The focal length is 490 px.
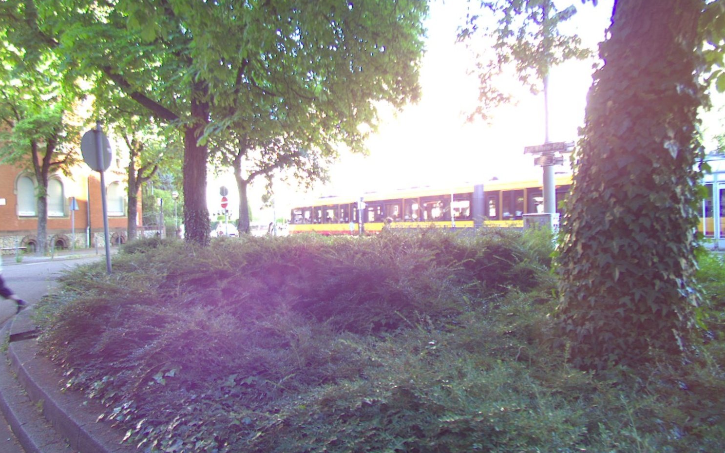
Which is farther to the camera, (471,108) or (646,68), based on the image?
(471,108)

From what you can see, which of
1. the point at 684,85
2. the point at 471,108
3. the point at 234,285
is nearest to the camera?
the point at 684,85

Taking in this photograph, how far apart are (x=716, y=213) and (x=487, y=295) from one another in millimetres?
3154

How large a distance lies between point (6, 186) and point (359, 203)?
2186 centimetres

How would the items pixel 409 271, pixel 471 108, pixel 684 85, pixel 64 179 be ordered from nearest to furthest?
1. pixel 684 85
2. pixel 409 271
3. pixel 471 108
4. pixel 64 179

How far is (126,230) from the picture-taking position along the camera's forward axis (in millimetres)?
33558

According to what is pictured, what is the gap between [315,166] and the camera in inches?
848

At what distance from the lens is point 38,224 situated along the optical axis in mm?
24039

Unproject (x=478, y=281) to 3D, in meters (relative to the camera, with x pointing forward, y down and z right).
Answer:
(6.14, 0.66, 1.42)

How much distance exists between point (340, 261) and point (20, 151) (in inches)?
925

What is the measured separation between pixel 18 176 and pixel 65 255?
17.0ft

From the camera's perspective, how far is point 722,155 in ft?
10.2

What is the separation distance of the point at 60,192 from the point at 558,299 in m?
32.4

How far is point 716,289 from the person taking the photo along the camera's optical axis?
3.09 meters

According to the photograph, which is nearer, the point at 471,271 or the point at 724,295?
the point at 724,295

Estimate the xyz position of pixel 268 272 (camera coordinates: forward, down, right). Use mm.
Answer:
(5733, 527, -1122)

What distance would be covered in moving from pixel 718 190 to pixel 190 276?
14.9 feet

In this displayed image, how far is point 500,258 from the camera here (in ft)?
21.6

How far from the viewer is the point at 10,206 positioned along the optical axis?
25.6 metres

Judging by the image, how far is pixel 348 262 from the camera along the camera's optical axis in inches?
208

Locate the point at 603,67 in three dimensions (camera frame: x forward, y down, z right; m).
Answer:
(3.42, -1.04, 1.62)

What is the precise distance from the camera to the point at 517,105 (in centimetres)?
1020

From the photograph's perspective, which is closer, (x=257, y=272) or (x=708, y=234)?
(x=708, y=234)
